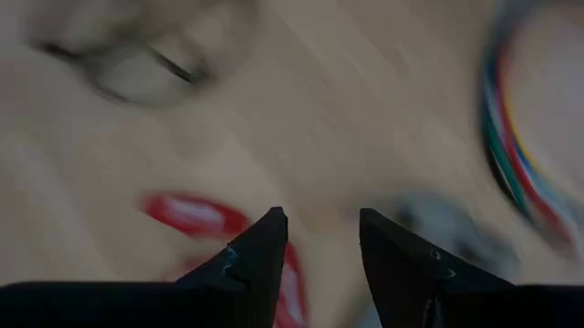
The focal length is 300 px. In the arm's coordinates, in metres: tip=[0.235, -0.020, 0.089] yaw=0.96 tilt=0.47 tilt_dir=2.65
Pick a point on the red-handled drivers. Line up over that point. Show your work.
Red-handled drivers: pixel (191, 214)
Going straight down, the gripper lands at: (318, 206)
Gap right in the image: about -0.091 m
Gap up in the image: about -0.005 m
Image right, in the arm's axes = (cos(yaw), sin(yaw)) = (cos(0.96), sin(0.96)) = (0.574, 0.819)
Image up, in the arm's axes = (-sin(yaw), cos(yaw)) = (-0.819, 0.574)
Move = gap right * image right + gap up * image up = -0.091 * (0.574, 0.819) + (-0.005) * (-0.819, 0.574) = (-0.048, -0.077) m
Target = tip + move = (0.235, -0.020) + (-0.048, -0.077) = (0.187, -0.097) m
Length of the move = sqrt((-0.048)^2 + (-0.077)^2) = 0.091 m
Lined up before moving (within 0.02 m)? 0.091 >= 0.02, so no
